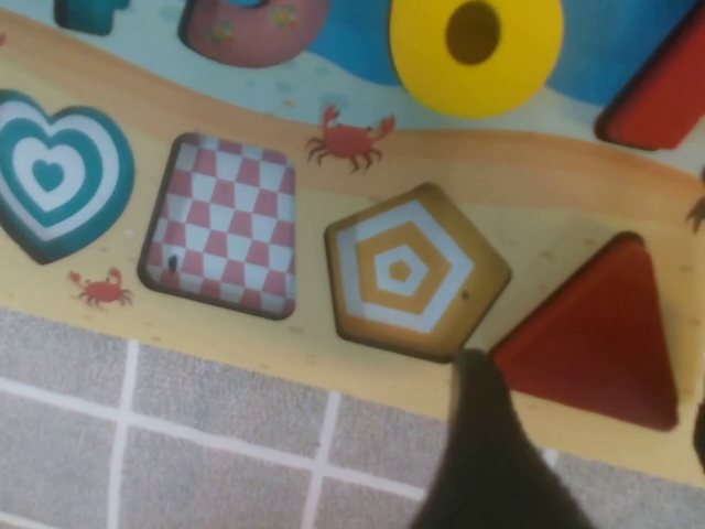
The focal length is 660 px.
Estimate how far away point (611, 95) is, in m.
0.118
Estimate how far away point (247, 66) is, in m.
0.129
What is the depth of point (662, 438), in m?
0.133
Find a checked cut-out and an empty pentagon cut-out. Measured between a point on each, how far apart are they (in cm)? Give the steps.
Checked cut-out: pixel (226, 226), depth ≈ 14.0 cm
Empty pentagon cut-out: pixel (409, 270), depth ≈ 13.5 cm
Gap across the image ≈ 3.9 cm
Depth gap = 14.0 − 13.5 = 0.5 cm
Straight-line distance = √(gap across the image² + depth gap²) = √(3.9² + 0.5²) = 3.9 cm
